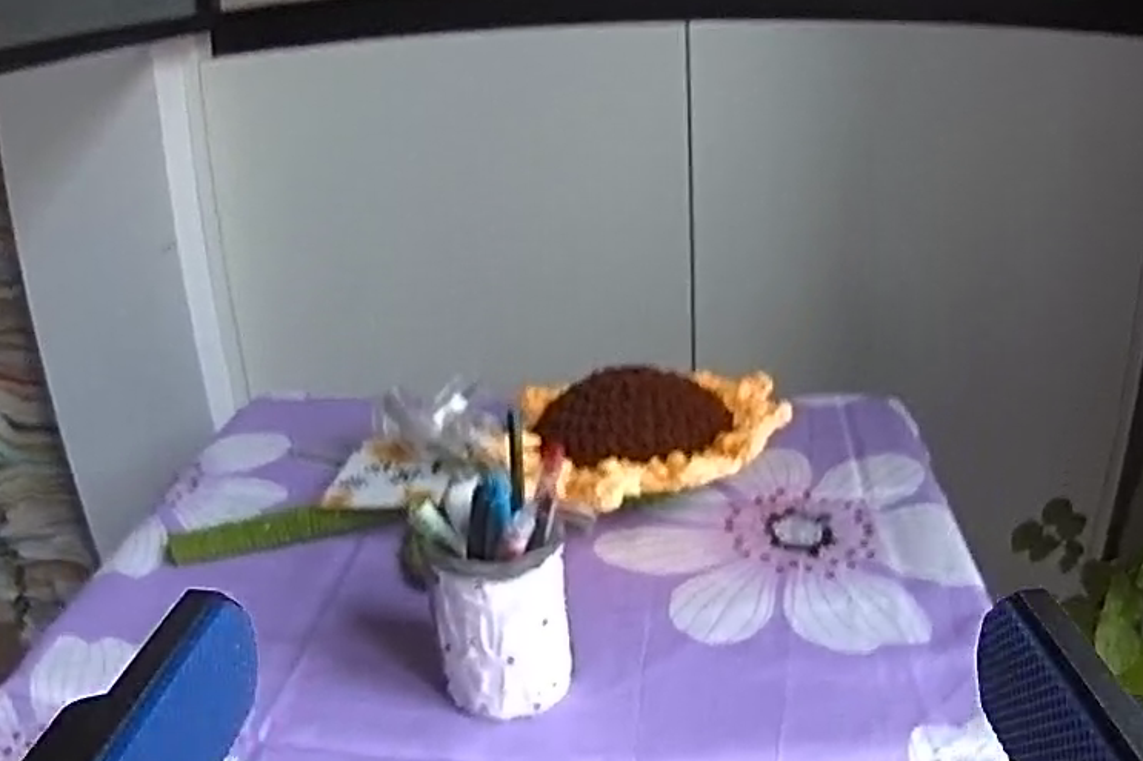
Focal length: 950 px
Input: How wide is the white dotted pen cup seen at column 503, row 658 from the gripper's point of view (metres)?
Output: 0.064 m
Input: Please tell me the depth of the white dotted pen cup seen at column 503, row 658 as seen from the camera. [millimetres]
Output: 444 mm
